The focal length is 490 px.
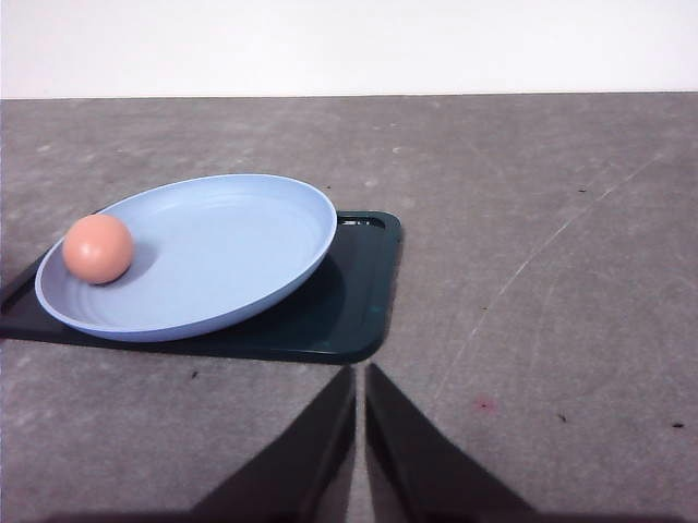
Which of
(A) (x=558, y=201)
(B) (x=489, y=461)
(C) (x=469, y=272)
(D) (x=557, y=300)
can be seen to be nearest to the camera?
(B) (x=489, y=461)

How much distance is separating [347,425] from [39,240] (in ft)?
1.366

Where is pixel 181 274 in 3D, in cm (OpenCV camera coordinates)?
(-12.3, 1.0, 34.5)

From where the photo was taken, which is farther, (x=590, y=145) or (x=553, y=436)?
(x=590, y=145)

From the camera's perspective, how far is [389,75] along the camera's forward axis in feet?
2.242

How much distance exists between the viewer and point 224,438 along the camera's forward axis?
0.796 ft

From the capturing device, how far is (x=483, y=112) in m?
0.614

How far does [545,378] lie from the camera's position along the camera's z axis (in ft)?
0.861

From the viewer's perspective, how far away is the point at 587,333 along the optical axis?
288mm

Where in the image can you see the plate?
[230,256]

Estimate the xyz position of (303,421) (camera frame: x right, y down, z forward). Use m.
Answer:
(-0.010, 0.030, 0.091)

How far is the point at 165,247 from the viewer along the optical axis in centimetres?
37.1

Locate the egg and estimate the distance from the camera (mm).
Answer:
[99, 248], 320 mm

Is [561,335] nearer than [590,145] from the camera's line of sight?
Yes

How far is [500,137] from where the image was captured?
545 mm

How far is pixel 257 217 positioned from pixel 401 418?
0.323 m

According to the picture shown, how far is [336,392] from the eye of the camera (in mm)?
105

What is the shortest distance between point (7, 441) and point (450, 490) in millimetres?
266

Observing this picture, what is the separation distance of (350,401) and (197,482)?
0.520 feet
